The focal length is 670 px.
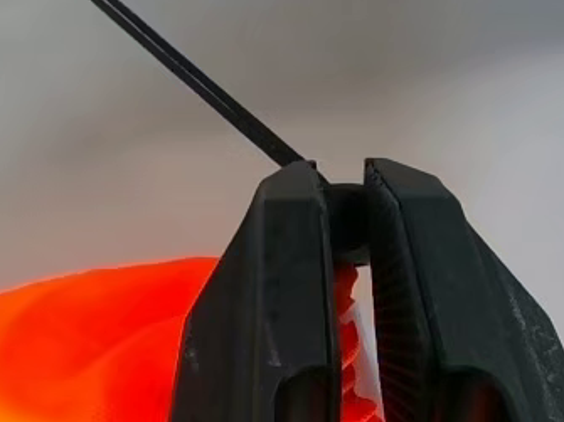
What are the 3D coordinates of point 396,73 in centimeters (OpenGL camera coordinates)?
(3.5, 4.3, -20.2)

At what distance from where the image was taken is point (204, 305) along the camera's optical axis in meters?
0.07

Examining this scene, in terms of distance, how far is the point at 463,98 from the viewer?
0.20 metres

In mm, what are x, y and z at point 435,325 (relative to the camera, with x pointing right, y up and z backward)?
(15, -11, -66)

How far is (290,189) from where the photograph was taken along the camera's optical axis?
0.09 m

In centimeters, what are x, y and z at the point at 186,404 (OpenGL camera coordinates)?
(-0.9, -1.8, -6.4)

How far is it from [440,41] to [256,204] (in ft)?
0.48

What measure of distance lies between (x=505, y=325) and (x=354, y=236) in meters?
0.03

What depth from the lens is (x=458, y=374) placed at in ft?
0.21

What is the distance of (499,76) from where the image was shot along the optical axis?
19.9 centimetres

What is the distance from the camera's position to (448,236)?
75mm

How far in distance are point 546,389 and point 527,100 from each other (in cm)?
14.8

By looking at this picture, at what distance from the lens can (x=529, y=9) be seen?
210mm

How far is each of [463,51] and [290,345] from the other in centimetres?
16.3

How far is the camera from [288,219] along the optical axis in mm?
78

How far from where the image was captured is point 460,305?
68 millimetres
